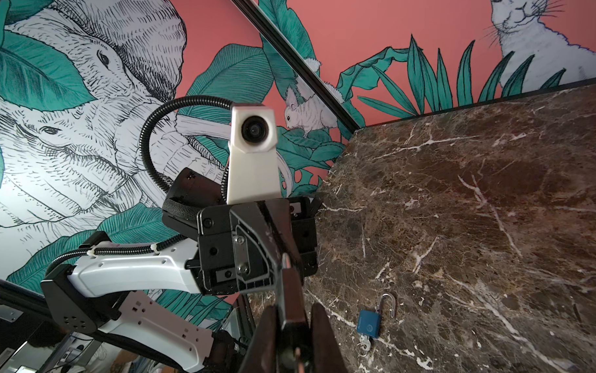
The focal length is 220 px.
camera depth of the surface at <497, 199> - 34.8 cm.
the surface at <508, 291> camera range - 27.8 cm.
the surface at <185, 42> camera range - 66.4 cm.
